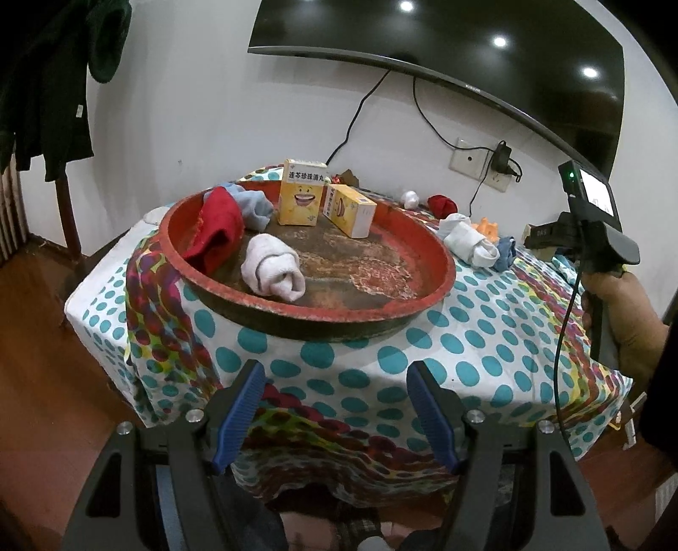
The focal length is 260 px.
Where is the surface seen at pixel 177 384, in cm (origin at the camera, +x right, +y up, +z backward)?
(-21.6, -12.6, -29.7)

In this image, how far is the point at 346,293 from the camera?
244 millimetres

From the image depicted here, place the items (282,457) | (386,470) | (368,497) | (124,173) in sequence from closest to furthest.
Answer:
(386,470), (282,457), (368,497), (124,173)

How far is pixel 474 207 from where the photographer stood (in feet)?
1.923

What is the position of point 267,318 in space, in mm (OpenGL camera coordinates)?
(-44, -17, -169)

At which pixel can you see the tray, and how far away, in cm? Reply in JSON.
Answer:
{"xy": [427, 297], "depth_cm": 19.4}

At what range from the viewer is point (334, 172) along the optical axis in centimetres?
60.1

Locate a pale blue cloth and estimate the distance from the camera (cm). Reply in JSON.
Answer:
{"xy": [254, 207], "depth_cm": 28.1}

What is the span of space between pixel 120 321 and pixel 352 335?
38.1 centimetres

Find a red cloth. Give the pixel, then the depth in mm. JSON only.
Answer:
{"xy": [216, 231], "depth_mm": 190}

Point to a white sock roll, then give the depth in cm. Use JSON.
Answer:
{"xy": [273, 269], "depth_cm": 19.3}

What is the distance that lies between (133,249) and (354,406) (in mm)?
589

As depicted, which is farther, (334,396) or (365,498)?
(365,498)

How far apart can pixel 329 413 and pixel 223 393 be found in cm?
17.6

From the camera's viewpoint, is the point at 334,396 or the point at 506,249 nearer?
the point at 334,396

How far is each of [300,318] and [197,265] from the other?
0.399ft

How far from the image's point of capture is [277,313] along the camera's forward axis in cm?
14.9

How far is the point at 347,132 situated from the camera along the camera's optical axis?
535 mm

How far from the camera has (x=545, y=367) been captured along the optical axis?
8.32 inches

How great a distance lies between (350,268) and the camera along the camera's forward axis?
28.2 centimetres

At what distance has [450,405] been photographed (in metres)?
0.078
